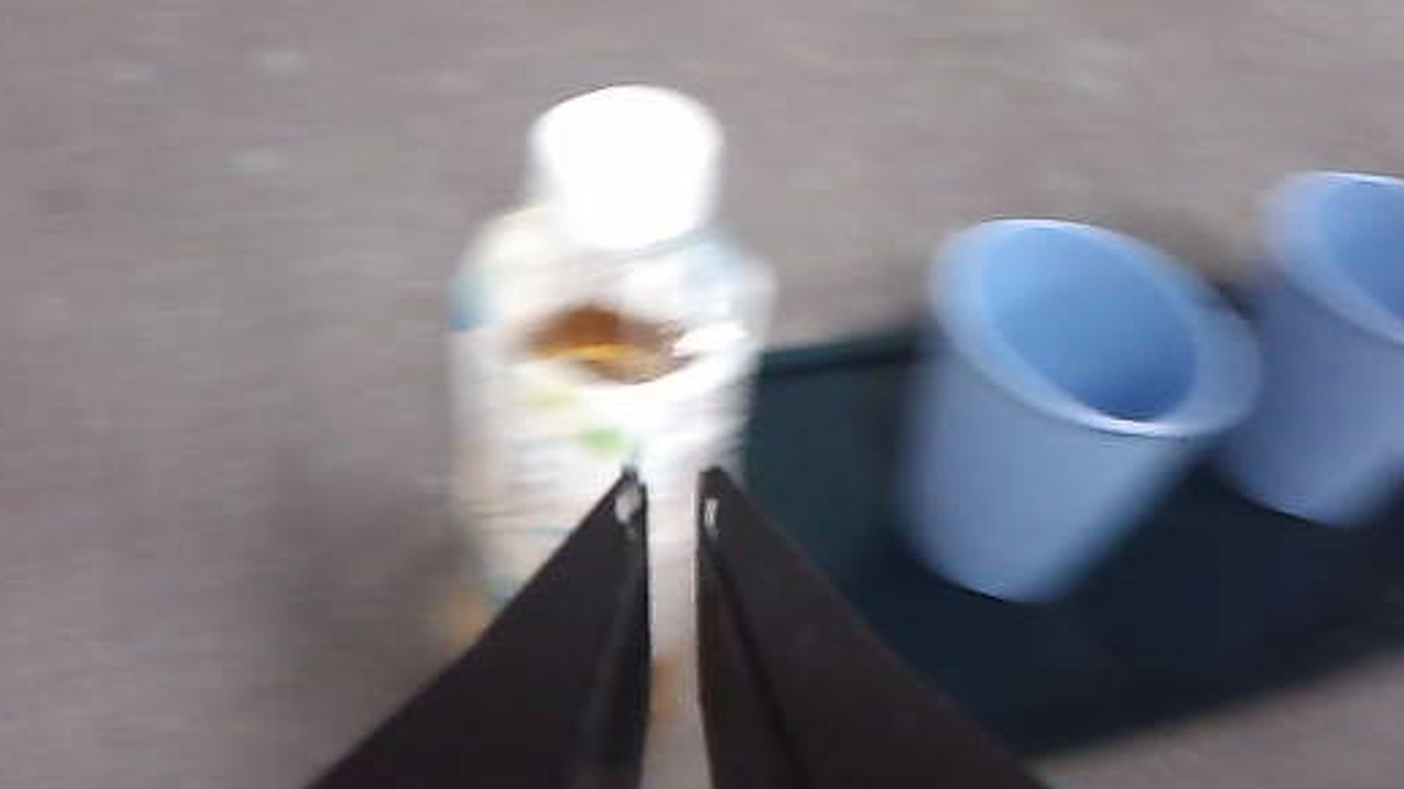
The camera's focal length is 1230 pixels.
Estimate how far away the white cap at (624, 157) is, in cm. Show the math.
Physical size ≈ 3.6 cm
Edge pixels: (624, 88), (624, 248)
Size in the image = 248 - 88 = 160 px
Distance = focal length · physical size / size in the image = 1230 · 3.6 / 160 = 27.7 cm
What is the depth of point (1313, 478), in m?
0.443
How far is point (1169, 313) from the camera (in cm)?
38.6
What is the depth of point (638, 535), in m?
0.107
